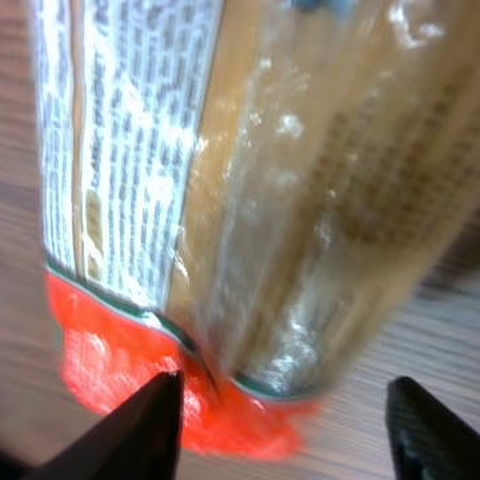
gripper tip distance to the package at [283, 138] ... 0.061 m.
